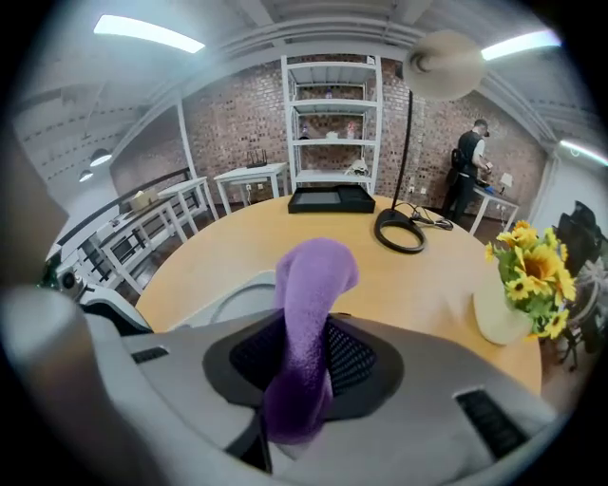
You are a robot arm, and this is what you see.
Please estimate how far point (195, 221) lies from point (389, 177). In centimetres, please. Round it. My estimate is 356 centimetres.
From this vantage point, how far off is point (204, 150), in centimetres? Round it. About 217 centimetres.
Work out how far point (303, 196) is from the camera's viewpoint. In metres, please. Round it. Maybe 0.63 metres.
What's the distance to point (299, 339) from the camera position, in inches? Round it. It's roughly 3 inches from the lens.
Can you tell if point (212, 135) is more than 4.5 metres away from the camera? no
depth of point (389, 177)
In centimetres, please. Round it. Approximately 199 centimetres.
